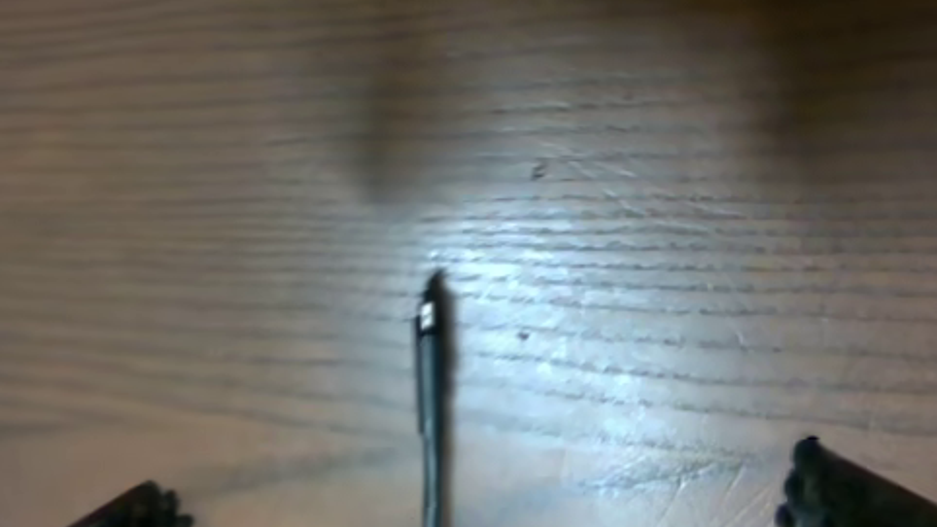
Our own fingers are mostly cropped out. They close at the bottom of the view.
Is my end effector aligned on the charger at (x=430, y=409) inside 2 in? Write 1 for yes and 0 for no.
=> 1
